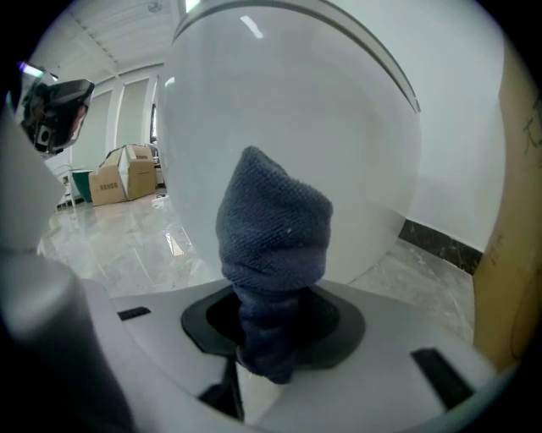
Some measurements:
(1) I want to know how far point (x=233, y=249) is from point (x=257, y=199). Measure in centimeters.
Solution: Close to 3.2 centimeters.
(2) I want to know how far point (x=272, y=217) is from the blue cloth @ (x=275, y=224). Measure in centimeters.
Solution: Close to 0.4 centimeters.
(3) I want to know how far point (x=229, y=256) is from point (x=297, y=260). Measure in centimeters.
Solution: Close to 4.0 centimeters.
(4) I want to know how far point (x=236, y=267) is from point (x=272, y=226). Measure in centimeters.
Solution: Close to 3.4 centimeters.
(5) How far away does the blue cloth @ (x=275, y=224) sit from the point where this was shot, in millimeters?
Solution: Its depth is about 65 millimeters.
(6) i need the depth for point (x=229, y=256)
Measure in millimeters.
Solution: 72 millimeters from the camera.
